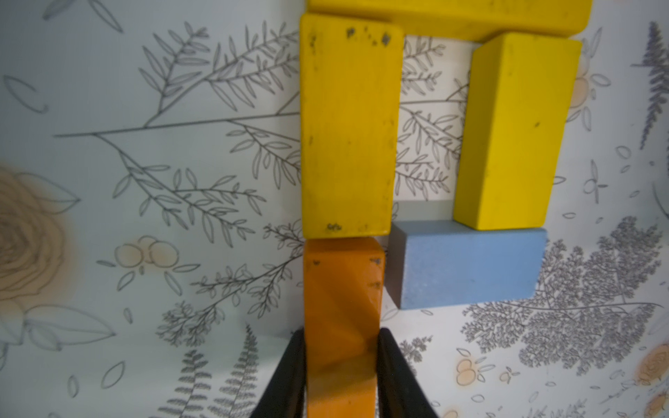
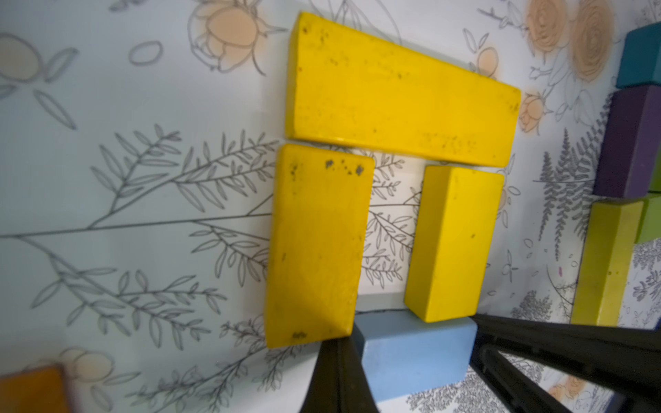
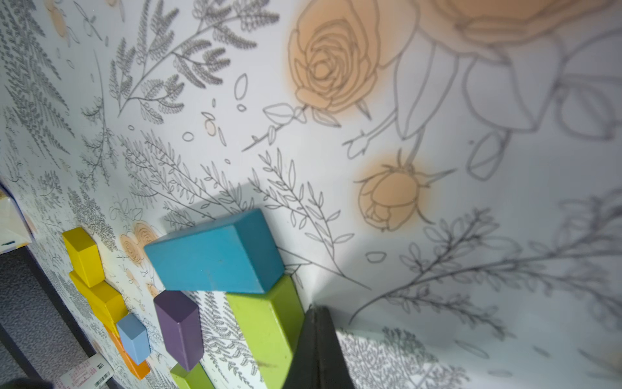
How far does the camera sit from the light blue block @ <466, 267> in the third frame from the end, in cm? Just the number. 8.7
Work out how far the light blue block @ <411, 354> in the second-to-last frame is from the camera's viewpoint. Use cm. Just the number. 9.1
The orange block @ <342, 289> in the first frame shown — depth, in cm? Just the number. 7.8
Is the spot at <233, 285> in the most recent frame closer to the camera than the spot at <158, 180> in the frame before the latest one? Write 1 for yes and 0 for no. 0
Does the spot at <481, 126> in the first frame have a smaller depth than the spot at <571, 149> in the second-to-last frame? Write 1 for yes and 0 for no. 1
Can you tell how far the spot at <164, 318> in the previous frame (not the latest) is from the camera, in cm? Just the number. 7.3
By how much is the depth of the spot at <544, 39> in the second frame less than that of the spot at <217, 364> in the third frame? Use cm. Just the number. 6.6
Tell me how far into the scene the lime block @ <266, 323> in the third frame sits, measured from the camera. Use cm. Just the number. 9.0
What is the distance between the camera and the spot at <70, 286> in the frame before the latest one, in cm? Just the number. 6.3
